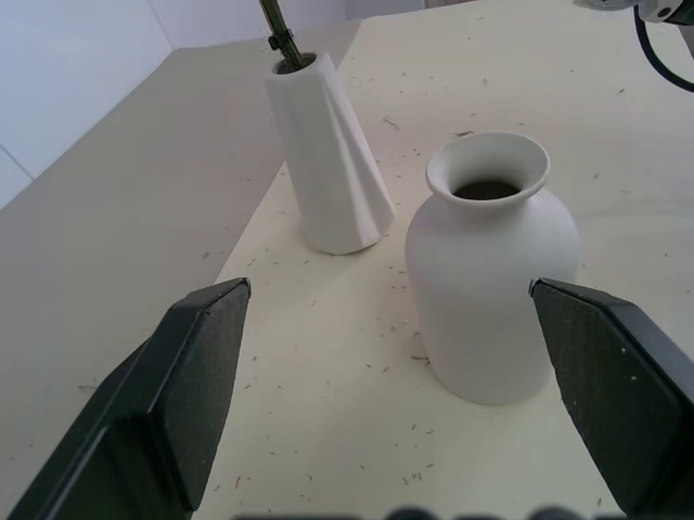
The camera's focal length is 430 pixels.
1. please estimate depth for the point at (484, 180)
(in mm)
186 mm
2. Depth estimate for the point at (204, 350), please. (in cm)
7.4 cm
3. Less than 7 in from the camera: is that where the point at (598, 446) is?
yes
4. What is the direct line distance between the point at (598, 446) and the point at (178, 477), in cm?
7.3 cm
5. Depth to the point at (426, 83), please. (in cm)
49.8 cm
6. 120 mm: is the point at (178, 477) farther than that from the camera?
no
